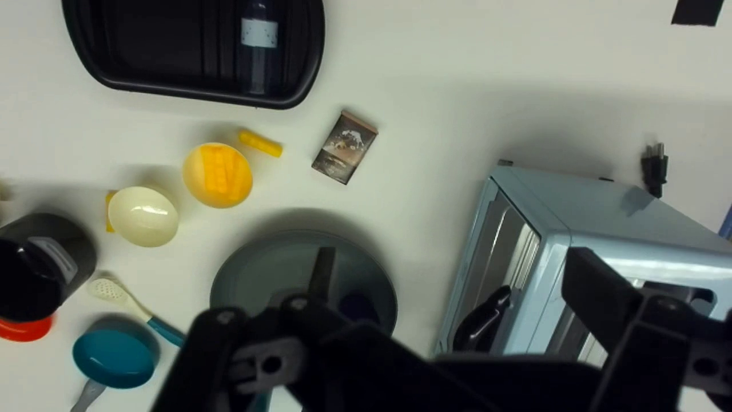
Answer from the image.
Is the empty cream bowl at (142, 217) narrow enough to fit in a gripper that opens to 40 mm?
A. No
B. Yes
A
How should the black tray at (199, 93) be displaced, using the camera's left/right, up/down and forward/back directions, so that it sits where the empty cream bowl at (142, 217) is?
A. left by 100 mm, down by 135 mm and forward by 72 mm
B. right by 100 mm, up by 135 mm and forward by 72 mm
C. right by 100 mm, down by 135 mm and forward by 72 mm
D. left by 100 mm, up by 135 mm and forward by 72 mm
A
